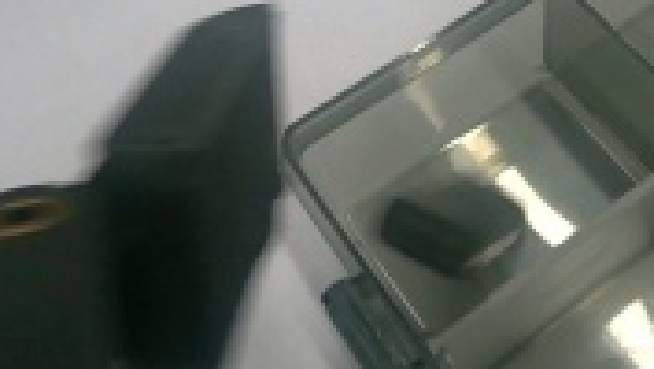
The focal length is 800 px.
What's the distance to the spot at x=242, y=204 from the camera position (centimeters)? roughly 9.3 centimeters
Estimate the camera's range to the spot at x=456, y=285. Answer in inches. roughly 6.8 inches
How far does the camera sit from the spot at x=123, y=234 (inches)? roughly 3.2 inches
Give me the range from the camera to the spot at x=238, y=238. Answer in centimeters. roughly 9.2 centimeters
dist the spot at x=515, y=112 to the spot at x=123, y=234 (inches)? roughly 4.9 inches
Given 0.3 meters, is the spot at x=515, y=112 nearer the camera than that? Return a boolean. true
